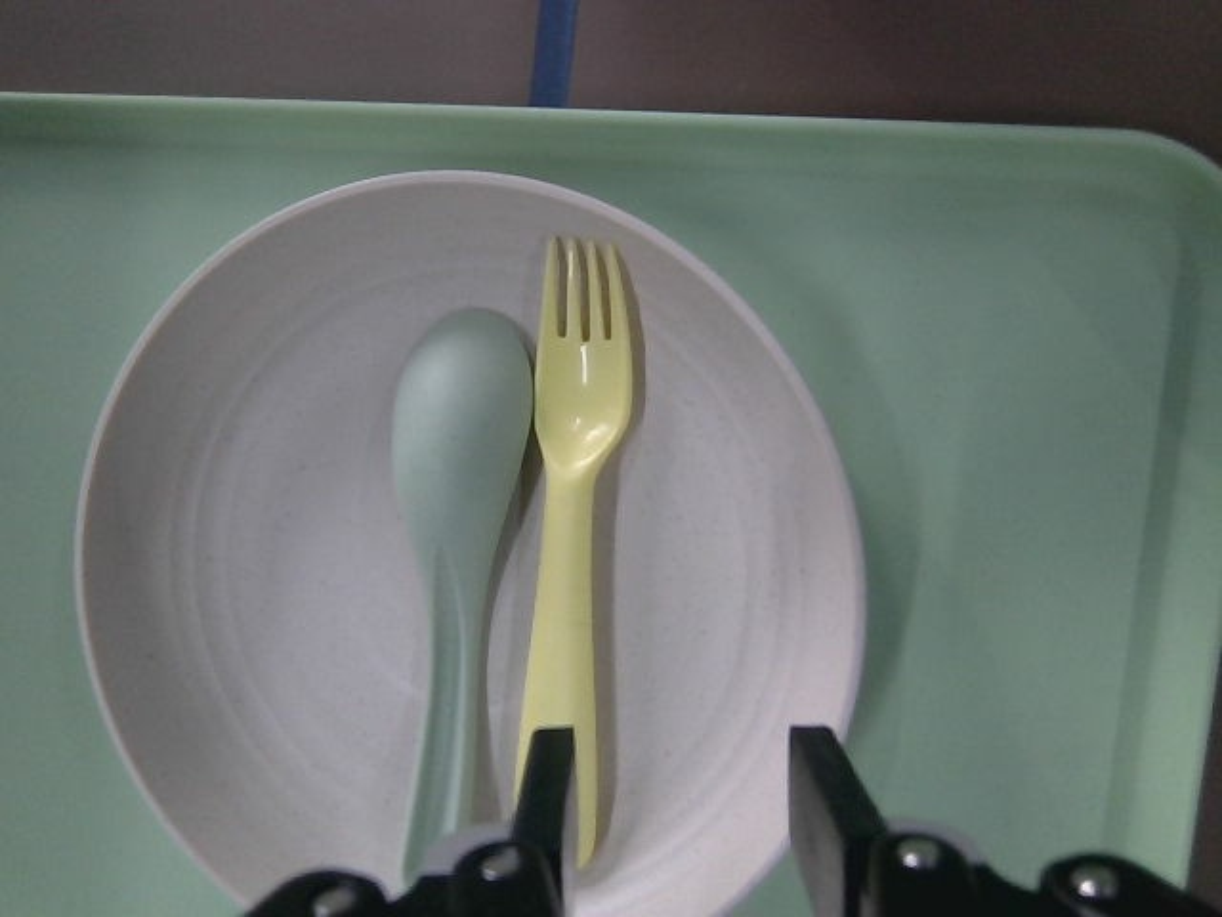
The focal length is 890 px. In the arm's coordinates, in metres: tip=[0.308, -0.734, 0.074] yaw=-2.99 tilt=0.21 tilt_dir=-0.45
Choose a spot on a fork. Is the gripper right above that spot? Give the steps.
Fork: at (583, 358)
Going straight down, the gripper lands at: (708, 698)
Gap right in the image ≈ -0.028 m
Gap up in the image ≈ 0.084 m
Image right, in the arm's axes = (cos(yaw), sin(yaw)) = (cos(-2.99), sin(-2.99)) = (-0.989, -0.151)
Image up, in the arm's axes = (-sin(yaw), cos(yaw)) = (0.151, -0.989)
Move = gap right · image right + gap up · image up = -0.028 · (-0.989, -0.151) + 0.084 · (0.151, -0.989) = (0.040, -0.079) m
Goal = tip + move = (0.308, -0.734) + (0.040, -0.079) = (0.348, -0.813) m
Length of the move = √(0.040² + (-0.079)²) = 0.089 m
Lined up (within 0.02 m)? 0.089 ≥ 0.02, so no
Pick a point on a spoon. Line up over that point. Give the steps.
Spoon: at (461, 430)
Going straight down, the gripper lands at: (708, 698)
Gap right in the image ≈ -0.055 m
Gap up in the image ≈ 0.067 m
Image right, in the arm's axes = (cos(yaw), sin(yaw)) = (cos(-2.99), sin(-2.99)) = (-0.989, -0.151)
Image up, in the arm's axes = (-sin(yaw), cos(yaw)) = (0.151, -0.989)
Move = gap right · image right + gap up · image up = -0.055 · (-0.989, -0.151) + 0.067 · (0.151, -0.989) = (0.065, -0.058) m
Goal = tip + move = (0.308, -0.734) + (0.065, -0.058) = (0.373, -0.792) m
Length of the move = √(0.065² + (-0.058)²) = 0.087 m
Lined up before moving (within 0.02 m)? 0.087 ≥ 0.02, so no
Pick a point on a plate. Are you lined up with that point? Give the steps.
Plate: at (256, 619)
Going straight down, the gripper lands at: (708, 698)
Gap right in the image ≈ -0.122 m
Gap up in the image ≈ 0.019 m
Image right, in the arm's axes = (cos(yaw), sin(yaw)) = (cos(-2.99), sin(-2.99)) = (-0.989, -0.151)
Image up, in the arm's axes = (-sin(yaw), cos(yaw)) = (0.151, -0.989)
Move = gap right · image right + gap up · image up = -0.122 · (-0.989, -0.151) + 0.019 · (0.151, -0.989) = (0.124, 0.000) m
Goal = tip + move = (0.308, -0.734) + (0.124, 0.000) = (0.432, -0.734) m
Length of the move = √(0.124² + 0.000²) = 0.124 m
Lined up (within 0.02 m)? 0.124 ≥ 0.02, so no
